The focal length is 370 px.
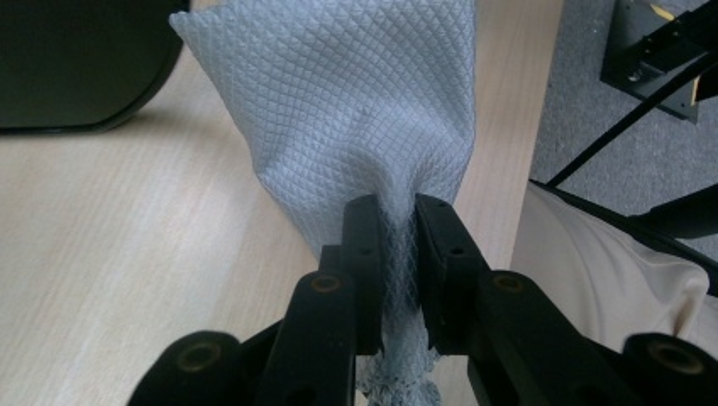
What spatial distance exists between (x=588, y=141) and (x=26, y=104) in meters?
1.162

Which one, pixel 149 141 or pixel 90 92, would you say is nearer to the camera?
pixel 90 92

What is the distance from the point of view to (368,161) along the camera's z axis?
0.300ft

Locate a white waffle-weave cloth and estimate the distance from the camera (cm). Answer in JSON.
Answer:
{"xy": [364, 110], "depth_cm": 9.5}

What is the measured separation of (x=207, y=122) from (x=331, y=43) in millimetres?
77

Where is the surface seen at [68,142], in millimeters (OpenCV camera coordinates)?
(-104, -22, 131)

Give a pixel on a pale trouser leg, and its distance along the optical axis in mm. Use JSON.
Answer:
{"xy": [593, 261], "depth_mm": 229}

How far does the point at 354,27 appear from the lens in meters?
0.085

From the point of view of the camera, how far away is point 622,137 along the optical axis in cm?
102.6

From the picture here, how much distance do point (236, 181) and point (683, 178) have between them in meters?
1.332

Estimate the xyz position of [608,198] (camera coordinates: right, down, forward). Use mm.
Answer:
(669, -12, 979)

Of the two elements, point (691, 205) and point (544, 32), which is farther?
point (691, 205)

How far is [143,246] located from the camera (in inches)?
5.12

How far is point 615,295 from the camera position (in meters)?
0.224

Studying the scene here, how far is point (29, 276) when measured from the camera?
4.78 inches

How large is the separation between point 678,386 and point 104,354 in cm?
15.0

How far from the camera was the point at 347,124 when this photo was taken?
0.313 feet

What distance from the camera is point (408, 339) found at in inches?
3.41

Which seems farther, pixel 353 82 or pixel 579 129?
pixel 579 129
